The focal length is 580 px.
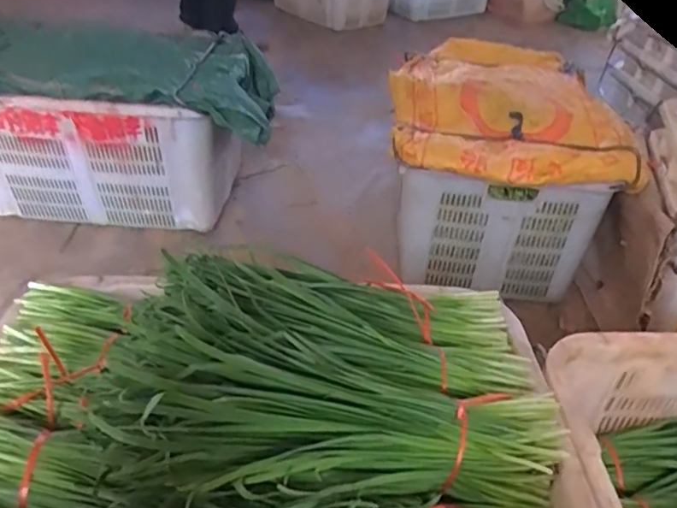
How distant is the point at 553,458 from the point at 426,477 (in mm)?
142

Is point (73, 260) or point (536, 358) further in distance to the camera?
point (73, 260)

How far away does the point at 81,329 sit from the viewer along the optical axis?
2.244 ft

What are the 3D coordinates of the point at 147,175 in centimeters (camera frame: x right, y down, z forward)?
(-37.7, -15.4, 114.2)

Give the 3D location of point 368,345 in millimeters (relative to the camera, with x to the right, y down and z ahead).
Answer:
(34, 102, 640)

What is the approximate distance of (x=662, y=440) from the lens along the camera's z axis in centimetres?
78.4

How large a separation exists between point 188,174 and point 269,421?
779 mm

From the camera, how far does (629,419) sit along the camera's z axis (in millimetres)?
821

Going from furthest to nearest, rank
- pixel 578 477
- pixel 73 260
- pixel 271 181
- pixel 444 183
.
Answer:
pixel 271 181 > pixel 73 260 > pixel 444 183 > pixel 578 477

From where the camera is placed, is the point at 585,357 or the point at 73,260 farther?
the point at 73,260

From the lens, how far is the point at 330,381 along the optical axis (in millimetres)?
570

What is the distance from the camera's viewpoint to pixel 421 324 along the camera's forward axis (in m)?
0.707

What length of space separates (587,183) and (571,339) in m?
0.447

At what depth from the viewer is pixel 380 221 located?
1.554 m

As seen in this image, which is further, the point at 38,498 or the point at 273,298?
the point at 273,298

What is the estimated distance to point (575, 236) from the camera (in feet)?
3.856

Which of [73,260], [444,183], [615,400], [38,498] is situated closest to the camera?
[38,498]

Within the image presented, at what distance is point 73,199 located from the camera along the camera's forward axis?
3.828 ft

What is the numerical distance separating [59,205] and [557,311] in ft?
3.569

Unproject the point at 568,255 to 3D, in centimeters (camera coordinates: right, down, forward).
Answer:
(48.5, 0.3, 120.8)

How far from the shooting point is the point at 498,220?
3.780ft

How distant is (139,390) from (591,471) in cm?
44.8

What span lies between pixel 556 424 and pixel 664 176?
70.5cm
